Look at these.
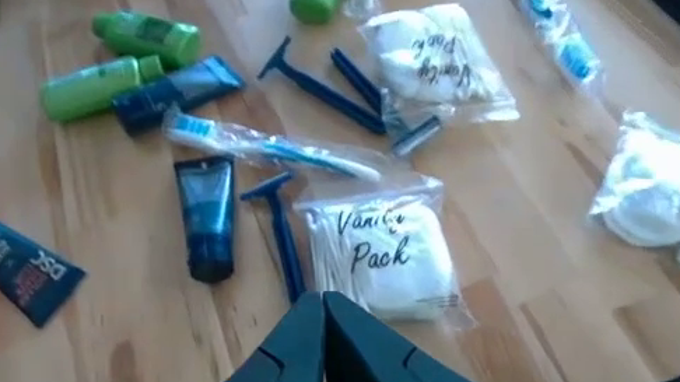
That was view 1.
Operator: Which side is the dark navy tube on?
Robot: Left.
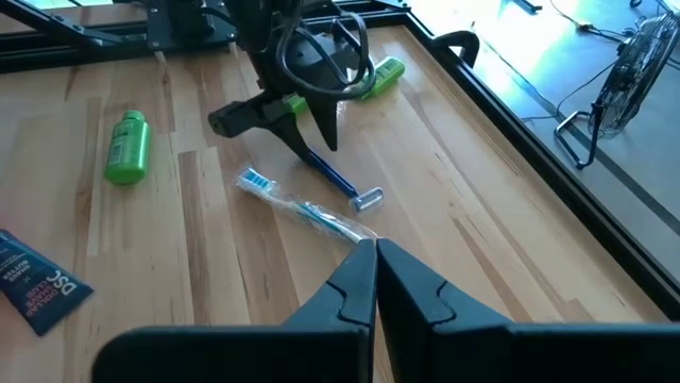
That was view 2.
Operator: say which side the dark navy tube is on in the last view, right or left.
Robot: Left.
